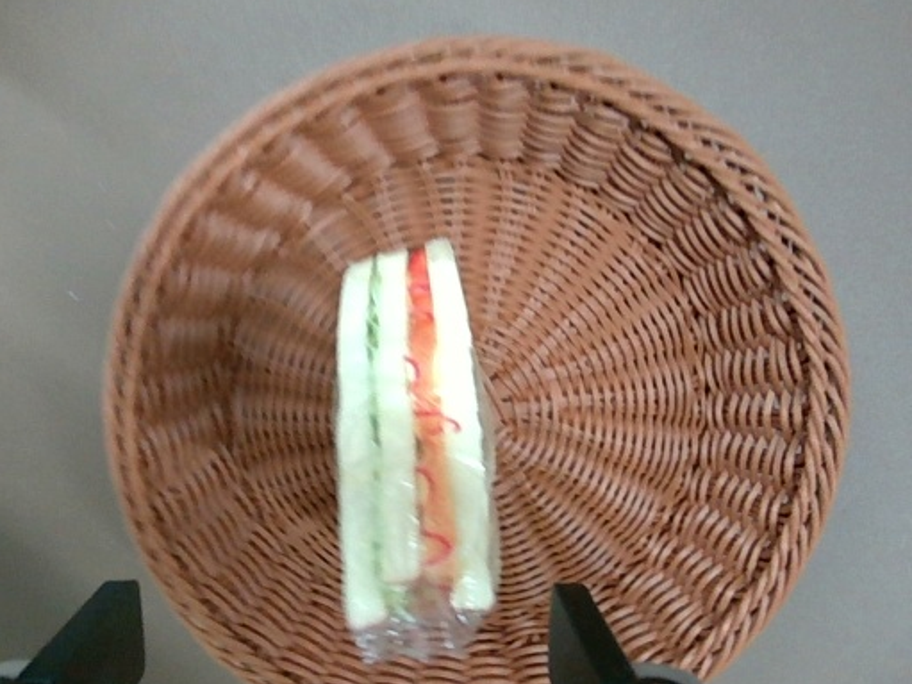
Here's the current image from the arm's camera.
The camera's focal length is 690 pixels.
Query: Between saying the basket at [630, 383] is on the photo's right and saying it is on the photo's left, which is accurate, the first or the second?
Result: The first.
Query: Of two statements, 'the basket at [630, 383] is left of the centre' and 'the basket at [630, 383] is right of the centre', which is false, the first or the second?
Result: The first.
